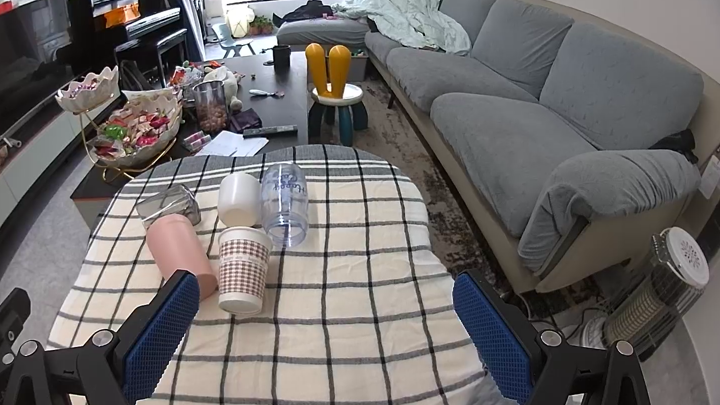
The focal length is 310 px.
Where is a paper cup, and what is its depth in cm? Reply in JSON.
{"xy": [244, 248], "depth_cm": 35.0}
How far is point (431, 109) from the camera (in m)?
1.180
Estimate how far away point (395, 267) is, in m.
0.396
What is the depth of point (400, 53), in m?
1.562
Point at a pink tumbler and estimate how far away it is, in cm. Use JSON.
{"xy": [172, 241], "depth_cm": 35.3}
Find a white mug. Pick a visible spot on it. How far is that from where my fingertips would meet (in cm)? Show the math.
Where the fingertips would meet: at (328, 269), depth ~ 12.9 cm
White mug: at (239, 191), depth ~ 43.5 cm
Forward = object depth - fingertip depth = 43.5 - 12.9 = 30.6 cm
Right of the fingertips ~ -12.6 cm
Down from the fingertips ~ -2.7 cm
Total distance = sqrt(forward**2 + right**2 + down**2) = sqrt(30.6**2 + (-12.6)**2 + (-2.7)**2) = 33.2 cm
